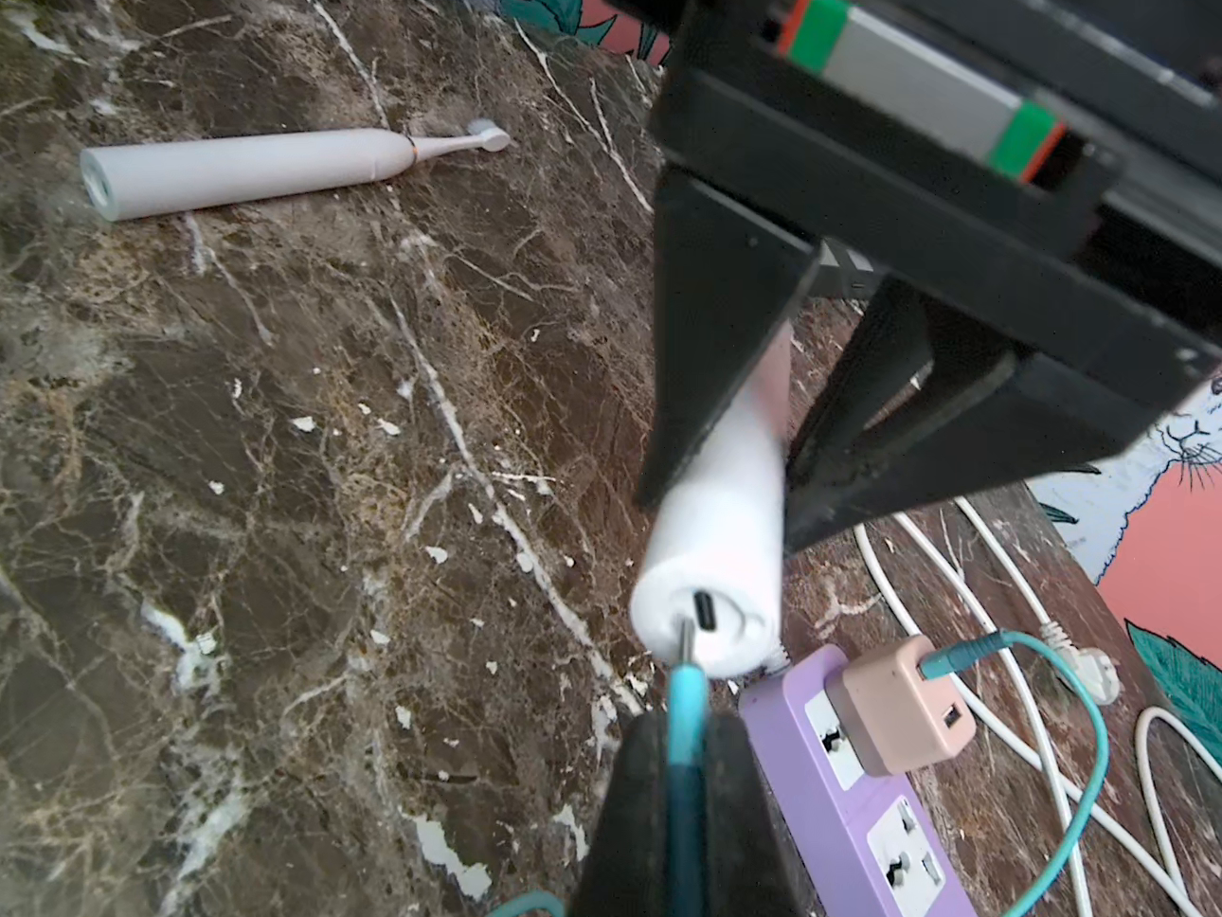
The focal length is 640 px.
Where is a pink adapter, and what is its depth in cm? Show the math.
Pixel: (900, 710)
Endpoints: (848, 735), (954, 683)
Size in the image = sqrt((954 - 848)**2 + (735 - 683)**2) = 118 px
Real size ~ 4.9 cm
Depth = focal length * real size / size in the image = 640 * 4.9 / 118 = 26.6 cm
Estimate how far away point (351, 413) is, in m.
0.258
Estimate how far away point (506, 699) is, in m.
0.235
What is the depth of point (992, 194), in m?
0.066
